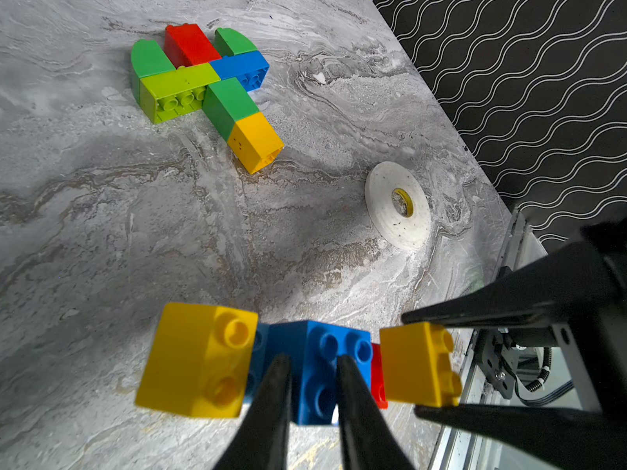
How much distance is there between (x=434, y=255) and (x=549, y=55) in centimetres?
40.3

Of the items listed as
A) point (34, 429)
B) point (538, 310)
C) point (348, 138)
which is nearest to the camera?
point (538, 310)

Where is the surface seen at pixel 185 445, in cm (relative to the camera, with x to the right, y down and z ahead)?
(-8.3, 12.8, 17.9)

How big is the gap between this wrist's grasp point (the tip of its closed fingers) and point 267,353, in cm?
2.3

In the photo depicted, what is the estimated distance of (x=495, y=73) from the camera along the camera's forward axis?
1.641ft

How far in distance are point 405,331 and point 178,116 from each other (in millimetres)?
250

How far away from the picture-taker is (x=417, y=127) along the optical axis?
18.41 inches

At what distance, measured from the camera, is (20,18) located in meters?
0.197

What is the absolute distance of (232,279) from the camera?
22.5cm

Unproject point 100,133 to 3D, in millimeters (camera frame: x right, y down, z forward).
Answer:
(-166, -74, 204)

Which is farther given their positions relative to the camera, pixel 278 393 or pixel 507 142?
pixel 507 142

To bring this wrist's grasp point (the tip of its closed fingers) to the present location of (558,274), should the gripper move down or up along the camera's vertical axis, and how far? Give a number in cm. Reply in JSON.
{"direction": "up", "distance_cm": 3.2}

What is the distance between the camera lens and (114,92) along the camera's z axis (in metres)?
0.217

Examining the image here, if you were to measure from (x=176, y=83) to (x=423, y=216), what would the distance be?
1.087ft

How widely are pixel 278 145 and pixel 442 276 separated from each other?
285mm

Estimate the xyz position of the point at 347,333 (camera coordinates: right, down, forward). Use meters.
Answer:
(0.013, 0.036, 0.105)

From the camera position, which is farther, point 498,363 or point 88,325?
point 498,363

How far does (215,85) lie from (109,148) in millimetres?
99

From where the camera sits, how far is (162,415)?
17.7 cm

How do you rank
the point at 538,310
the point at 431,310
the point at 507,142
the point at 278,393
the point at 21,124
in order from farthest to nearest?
the point at 507,142, the point at 21,124, the point at 431,310, the point at 538,310, the point at 278,393

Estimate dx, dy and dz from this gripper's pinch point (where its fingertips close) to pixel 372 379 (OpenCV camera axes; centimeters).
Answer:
(3.0, 2.3, 4.1)

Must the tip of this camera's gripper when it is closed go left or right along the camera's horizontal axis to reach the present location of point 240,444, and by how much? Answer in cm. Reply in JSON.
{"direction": "left", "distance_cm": 1.7}

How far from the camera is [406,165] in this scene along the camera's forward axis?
16.29 inches

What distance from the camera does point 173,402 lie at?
0.086 m

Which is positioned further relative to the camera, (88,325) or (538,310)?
(88,325)

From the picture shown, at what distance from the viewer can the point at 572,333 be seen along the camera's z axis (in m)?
0.125

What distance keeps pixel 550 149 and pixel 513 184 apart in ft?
0.301
